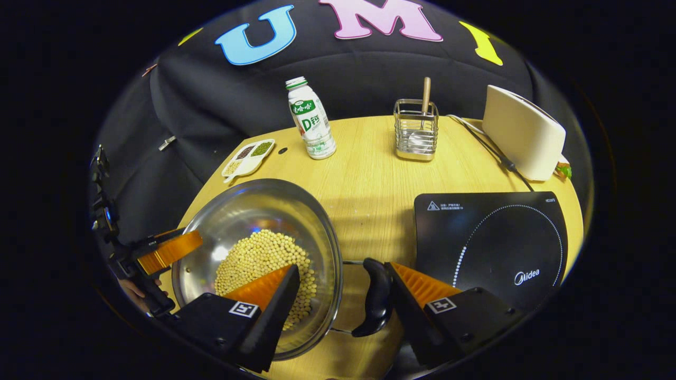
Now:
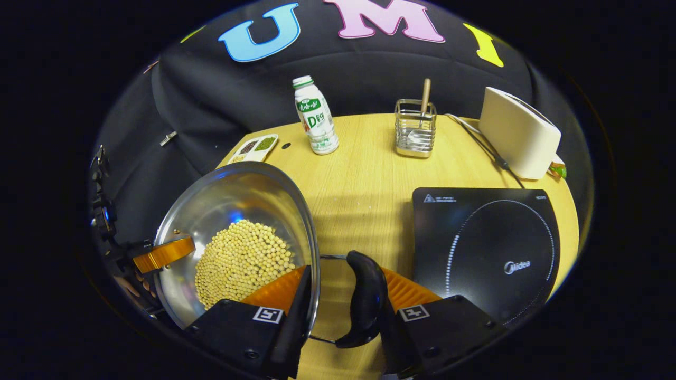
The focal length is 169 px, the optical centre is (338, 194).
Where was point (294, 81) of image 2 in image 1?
[288, 82]
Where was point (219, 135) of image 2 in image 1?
[217, 140]
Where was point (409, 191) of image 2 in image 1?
[410, 197]
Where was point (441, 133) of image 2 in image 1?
[443, 135]
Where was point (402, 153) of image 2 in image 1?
[403, 157]
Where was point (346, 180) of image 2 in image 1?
[344, 186]
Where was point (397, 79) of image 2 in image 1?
[396, 80]
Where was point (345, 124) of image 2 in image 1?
[342, 127]
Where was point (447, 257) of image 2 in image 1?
[454, 266]
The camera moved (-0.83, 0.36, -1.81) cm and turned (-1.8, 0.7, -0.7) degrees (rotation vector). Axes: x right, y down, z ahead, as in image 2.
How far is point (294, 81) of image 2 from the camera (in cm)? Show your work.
Same point in image 1: (288, 82)
Lens distortion: too large to triangulate
Depth by eye ≈ 24.3 cm
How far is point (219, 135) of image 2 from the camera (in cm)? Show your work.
Same point in image 1: (217, 140)
Lens distortion: too large to triangulate
Depth by eye ≈ 60.4 cm
